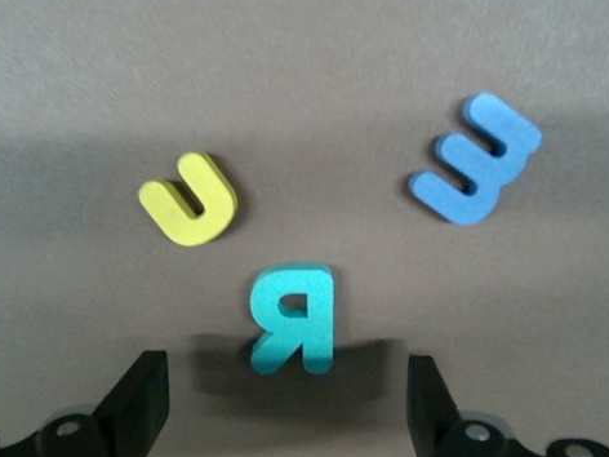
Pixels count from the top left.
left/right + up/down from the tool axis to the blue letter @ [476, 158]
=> Right 5.7 cm, up 7.5 cm
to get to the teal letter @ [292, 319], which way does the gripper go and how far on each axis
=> Right 0.2 cm, up 2.6 cm, back 0.8 cm
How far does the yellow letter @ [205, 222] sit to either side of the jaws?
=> Left 2.3 cm
